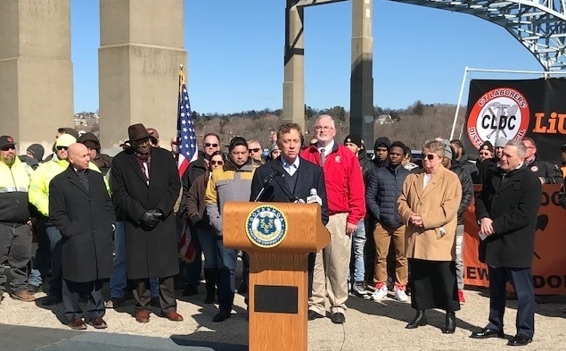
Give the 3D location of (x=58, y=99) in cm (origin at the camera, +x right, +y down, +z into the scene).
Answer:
(-420, -142, 1318)

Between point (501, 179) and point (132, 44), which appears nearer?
point (501, 179)

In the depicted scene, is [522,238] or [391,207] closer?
[522,238]

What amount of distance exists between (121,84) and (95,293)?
4.59 meters

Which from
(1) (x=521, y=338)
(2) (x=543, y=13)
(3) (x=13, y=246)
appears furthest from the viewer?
(2) (x=543, y=13)

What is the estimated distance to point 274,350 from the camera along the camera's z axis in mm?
4653

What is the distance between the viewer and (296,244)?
14.9 ft

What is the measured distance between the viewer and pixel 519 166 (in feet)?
20.8

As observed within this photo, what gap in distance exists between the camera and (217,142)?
8124 mm

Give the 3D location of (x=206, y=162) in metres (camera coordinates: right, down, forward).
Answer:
(-0.89, -0.14, 8.17)

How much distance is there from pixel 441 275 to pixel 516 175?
47.2 inches

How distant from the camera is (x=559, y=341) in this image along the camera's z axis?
21.2 ft

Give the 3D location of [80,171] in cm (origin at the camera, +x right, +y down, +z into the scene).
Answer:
(-198, -3, 691)

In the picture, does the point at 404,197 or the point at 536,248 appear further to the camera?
the point at 536,248

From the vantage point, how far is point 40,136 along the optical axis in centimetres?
1312

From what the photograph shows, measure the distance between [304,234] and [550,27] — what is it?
41.7 metres

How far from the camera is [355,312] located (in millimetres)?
7658

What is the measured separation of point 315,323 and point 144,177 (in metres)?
2.23

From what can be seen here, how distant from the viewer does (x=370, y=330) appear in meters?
6.85

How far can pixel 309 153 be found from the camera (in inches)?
285

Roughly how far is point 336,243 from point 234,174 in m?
1.24

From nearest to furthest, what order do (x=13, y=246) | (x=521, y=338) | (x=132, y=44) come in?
(x=521, y=338)
(x=13, y=246)
(x=132, y=44)

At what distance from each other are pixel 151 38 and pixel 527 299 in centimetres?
699
